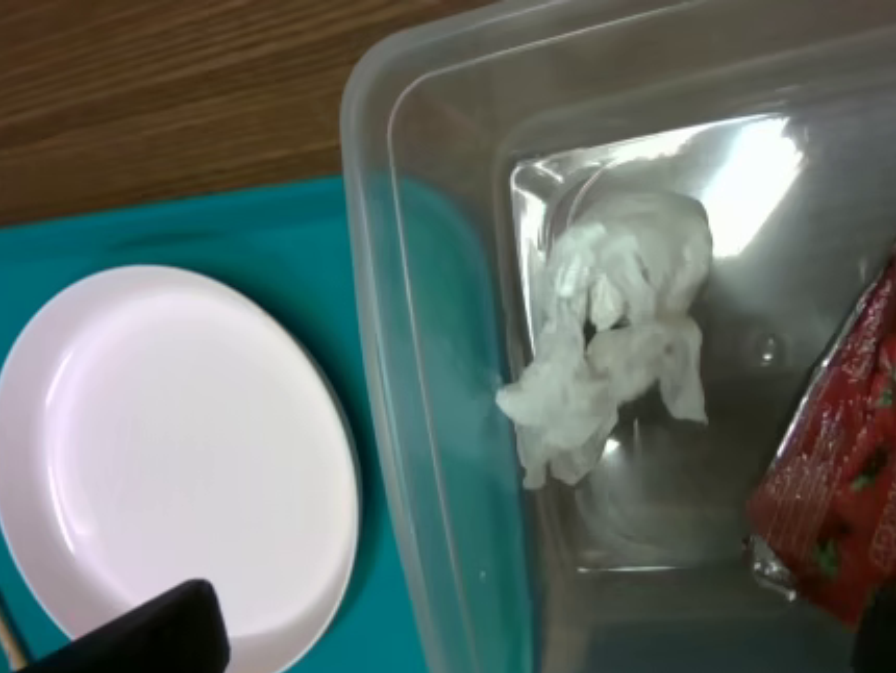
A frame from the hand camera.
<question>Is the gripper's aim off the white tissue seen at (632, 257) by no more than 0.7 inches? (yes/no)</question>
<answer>No</answer>
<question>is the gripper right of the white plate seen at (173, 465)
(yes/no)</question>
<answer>Yes</answer>
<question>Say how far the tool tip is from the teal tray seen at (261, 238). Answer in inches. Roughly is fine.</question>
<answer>9 inches, roughly.</answer>
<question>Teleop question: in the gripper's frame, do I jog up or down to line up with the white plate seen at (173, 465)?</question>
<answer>Move the gripper down.</answer>
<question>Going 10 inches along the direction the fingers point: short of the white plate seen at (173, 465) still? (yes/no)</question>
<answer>No</answer>
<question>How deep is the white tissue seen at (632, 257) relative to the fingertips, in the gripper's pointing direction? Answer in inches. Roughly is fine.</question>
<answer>5 inches along the approach axis.</answer>
